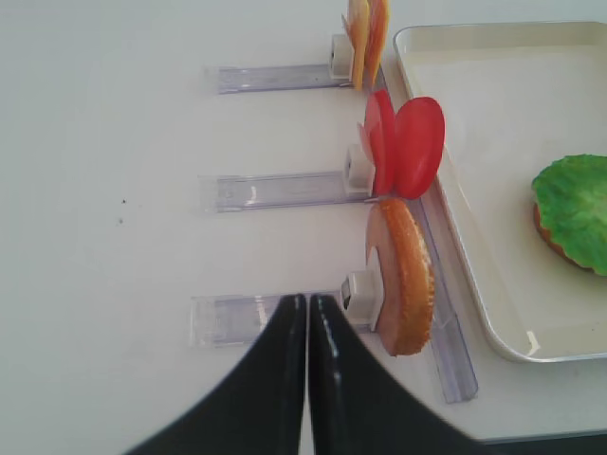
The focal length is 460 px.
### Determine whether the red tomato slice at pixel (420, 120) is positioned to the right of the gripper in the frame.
yes

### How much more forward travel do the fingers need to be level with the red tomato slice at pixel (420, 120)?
9.4 inches

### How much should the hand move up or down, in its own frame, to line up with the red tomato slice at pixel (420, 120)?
0.2 inches up

